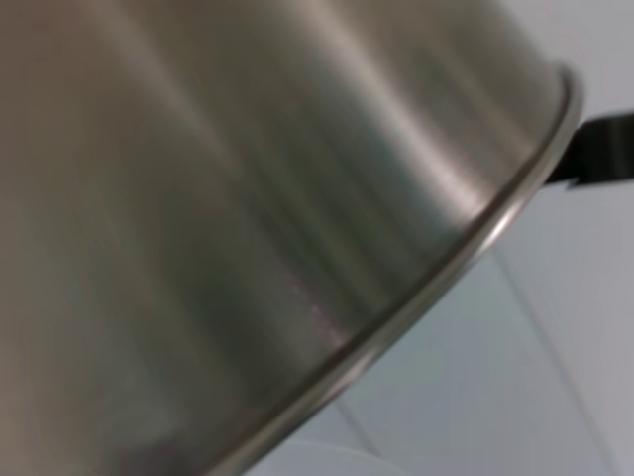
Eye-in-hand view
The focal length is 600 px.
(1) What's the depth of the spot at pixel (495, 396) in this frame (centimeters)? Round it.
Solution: Approximately 70cm.
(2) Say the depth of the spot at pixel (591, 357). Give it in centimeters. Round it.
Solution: Approximately 73cm.
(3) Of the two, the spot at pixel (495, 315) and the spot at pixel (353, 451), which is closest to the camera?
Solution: The spot at pixel (353, 451).
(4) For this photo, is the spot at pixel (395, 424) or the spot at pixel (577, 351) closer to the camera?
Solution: The spot at pixel (395, 424).
